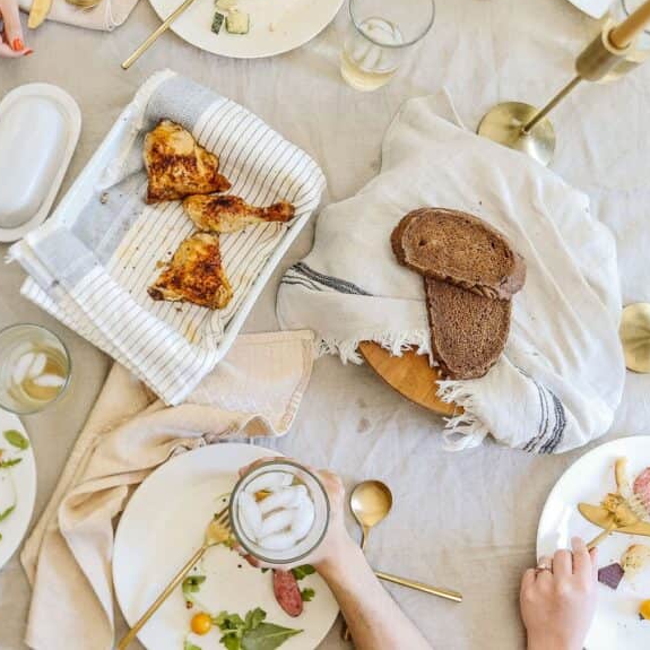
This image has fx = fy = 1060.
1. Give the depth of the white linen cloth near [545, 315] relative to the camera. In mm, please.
1230 millimeters
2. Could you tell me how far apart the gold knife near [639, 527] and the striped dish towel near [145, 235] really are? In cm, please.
65.9 centimeters
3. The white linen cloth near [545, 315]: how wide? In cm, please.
38.3 centimeters
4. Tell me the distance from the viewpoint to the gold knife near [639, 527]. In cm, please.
121.6 centimeters
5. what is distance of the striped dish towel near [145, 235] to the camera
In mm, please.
1237 millimeters
